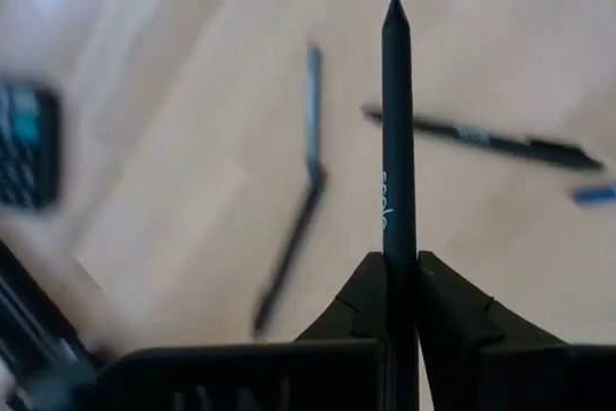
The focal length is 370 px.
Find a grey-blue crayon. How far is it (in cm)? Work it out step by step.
Position in the image: (314, 51)
Endpoints: (313, 45), (313, 180)
Size in the image = 180 - 45 = 135 px
Real size ~ 9.5 cm
Distance from the camera = focal length * real size / size in the image = 370 * 9.5 / 135 = 26.0 cm
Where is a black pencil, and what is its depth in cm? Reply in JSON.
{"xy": [398, 153], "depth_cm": 9.8}
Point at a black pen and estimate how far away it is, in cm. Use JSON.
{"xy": [560, 154], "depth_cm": 21.8}
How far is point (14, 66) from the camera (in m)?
0.338
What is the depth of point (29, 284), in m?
0.360
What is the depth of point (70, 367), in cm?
34.5
